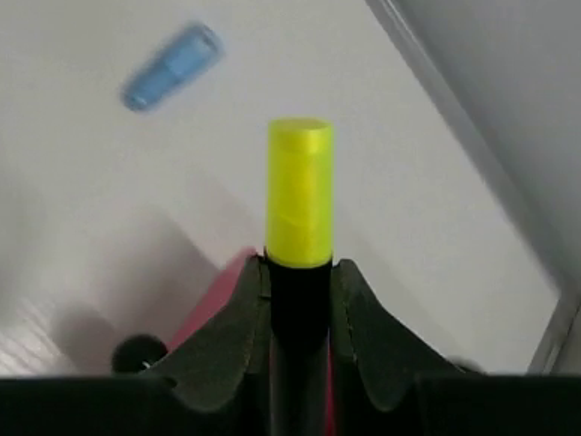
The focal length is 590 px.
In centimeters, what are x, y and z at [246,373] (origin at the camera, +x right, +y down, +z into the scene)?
(-0.6, 2.0, 7.8)

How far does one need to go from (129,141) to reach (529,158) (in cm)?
43.3

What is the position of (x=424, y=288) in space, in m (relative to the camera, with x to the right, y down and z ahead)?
(0.125, 0.065, 0.551)

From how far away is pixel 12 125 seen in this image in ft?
1.180

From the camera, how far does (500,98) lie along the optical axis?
0.597 m

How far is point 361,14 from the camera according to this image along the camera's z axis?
0.531 meters

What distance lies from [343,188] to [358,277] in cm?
38.0

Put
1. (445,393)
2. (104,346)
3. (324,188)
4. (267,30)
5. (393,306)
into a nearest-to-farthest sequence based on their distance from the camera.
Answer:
(445,393)
(324,188)
(104,346)
(267,30)
(393,306)

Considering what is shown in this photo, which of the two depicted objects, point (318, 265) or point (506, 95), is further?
point (506, 95)

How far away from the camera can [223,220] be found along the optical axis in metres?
0.437

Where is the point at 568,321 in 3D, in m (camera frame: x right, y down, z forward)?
(0.339, 0.126, 0.712)

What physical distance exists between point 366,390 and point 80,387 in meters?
0.040

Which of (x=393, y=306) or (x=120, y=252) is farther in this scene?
(x=393, y=306)

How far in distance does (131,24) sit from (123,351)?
223 mm

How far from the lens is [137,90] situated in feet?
1.312

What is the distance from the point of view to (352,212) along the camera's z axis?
1.667 feet

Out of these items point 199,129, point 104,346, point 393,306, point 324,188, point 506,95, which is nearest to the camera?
point 324,188

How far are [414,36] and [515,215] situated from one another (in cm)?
22.9

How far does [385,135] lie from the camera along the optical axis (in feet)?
1.759

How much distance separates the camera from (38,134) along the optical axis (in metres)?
0.367

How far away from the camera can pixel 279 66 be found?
0.473 meters

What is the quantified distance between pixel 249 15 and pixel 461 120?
263 mm
